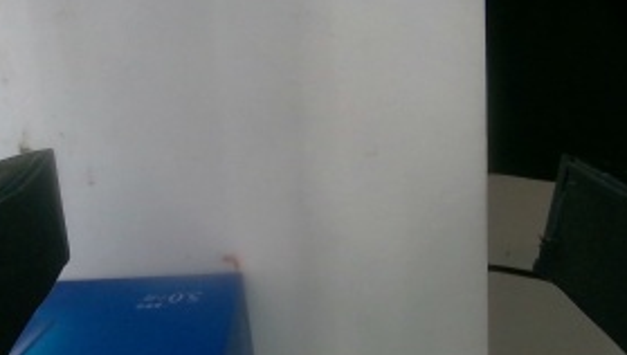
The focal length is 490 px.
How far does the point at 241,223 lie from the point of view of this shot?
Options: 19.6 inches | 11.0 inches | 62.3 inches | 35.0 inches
11.0 inches

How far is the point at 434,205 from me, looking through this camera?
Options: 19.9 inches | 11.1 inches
11.1 inches

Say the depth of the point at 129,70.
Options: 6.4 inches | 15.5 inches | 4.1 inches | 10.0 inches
10.0 inches

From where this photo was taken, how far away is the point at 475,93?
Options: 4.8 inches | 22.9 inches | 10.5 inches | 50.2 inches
10.5 inches

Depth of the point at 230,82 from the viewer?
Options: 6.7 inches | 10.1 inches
10.1 inches

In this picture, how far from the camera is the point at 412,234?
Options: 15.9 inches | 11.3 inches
11.3 inches

